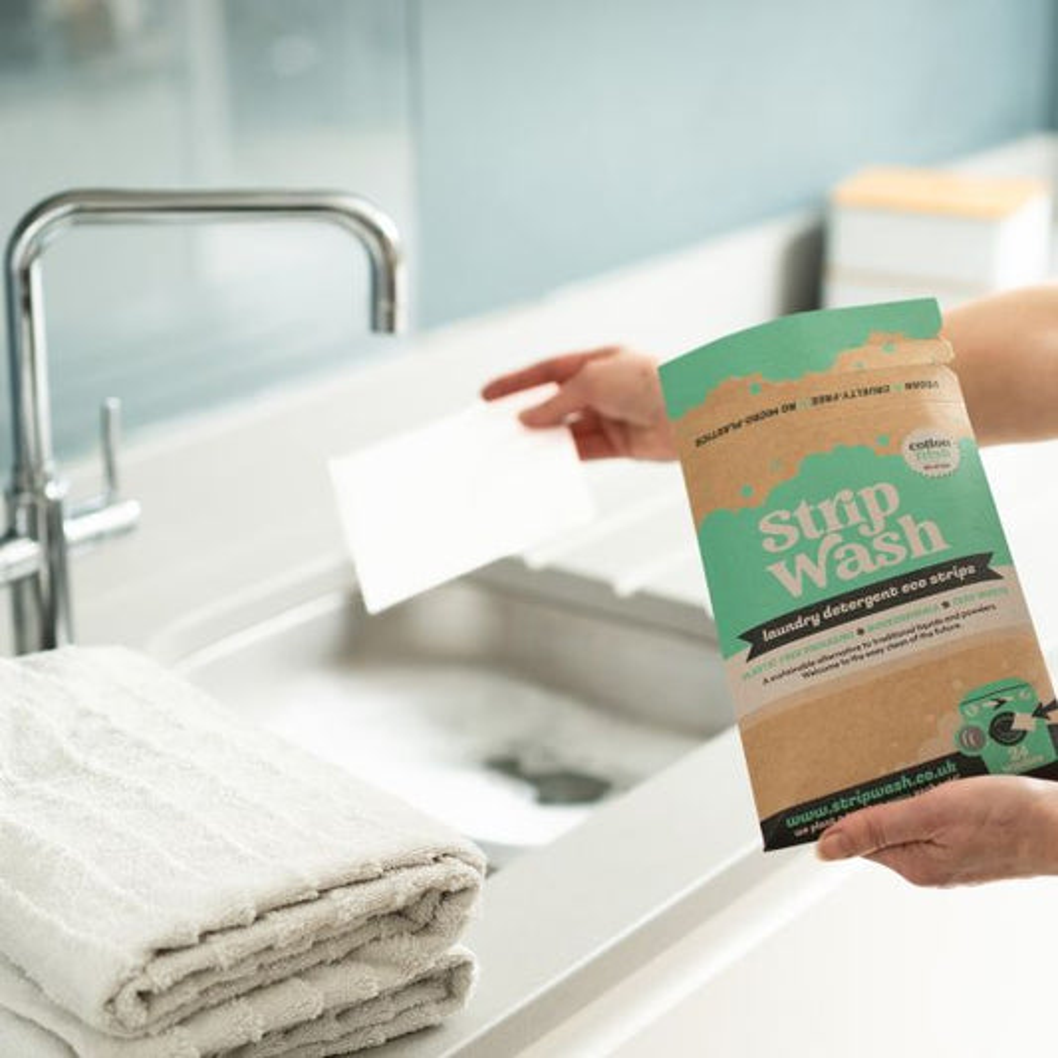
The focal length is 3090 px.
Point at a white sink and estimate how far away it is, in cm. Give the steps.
Position in the image: (471, 689)
Endpoints: (153, 650), (729, 717)
Size in the image = sqrt((729 - 153)^2 + (717 - 650)^2) = 580 px
True size ≈ 39.4 cm
Depth = focal length * true size / size in the image = 3090 * 39.4 / 580 = 209.9 cm
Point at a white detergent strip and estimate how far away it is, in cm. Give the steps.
Position in the image: (457, 497)
Endpoints: (346, 540), (576, 453)
Size in the image = sqrt((576 - 346)^2 + (540 - 453)^2) = 246 px
True size ≈ 14.2 cm
Depth = focal length * true size / size in the image = 3090 * 14.2 / 246 = 178.4 cm
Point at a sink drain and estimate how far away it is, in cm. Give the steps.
Position in the image: (554, 783)
Endpoints: (485, 763), (608, 793)
Size in the image = sqrt((608 - 485)^2 + (793 - 763)^2) = 127 px
True size ≈ 8.3 cm
Depth = focal length * true size / size in the image = 3090 * 8.3 / 127 = 201.9 cm
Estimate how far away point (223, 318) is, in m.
2.117
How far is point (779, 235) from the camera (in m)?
2.677
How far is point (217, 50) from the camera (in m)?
2.048
